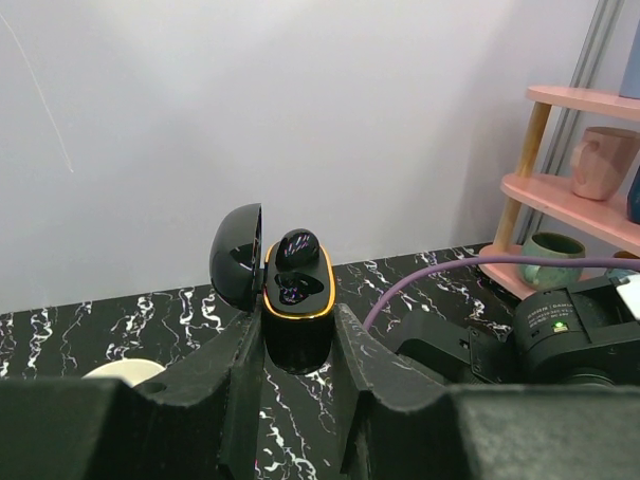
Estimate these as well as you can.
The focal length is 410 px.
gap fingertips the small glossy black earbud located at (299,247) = 0.023 metres
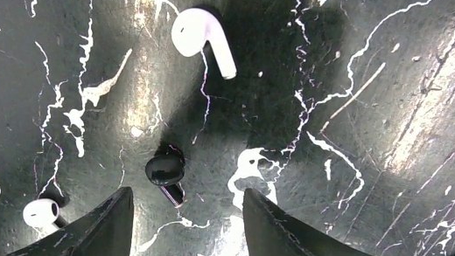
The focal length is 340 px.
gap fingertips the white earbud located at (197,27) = 0.069 metres
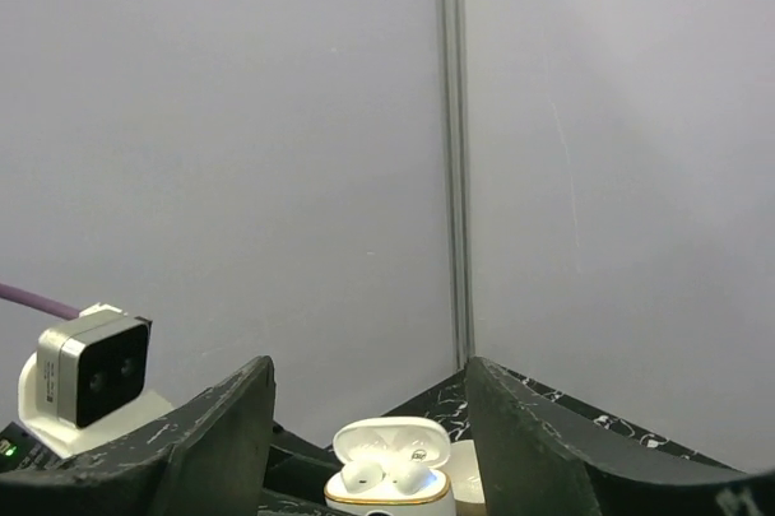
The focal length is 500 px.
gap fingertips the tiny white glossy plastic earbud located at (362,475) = 0.077 metres
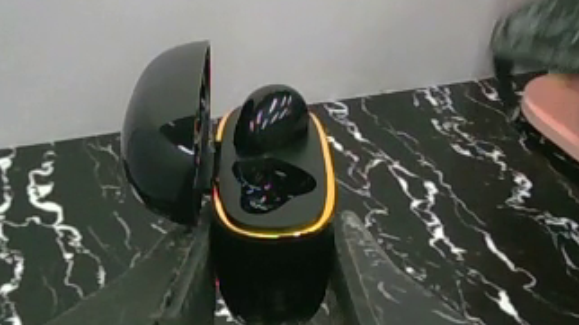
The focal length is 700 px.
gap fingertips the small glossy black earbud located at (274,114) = 0.024 metres
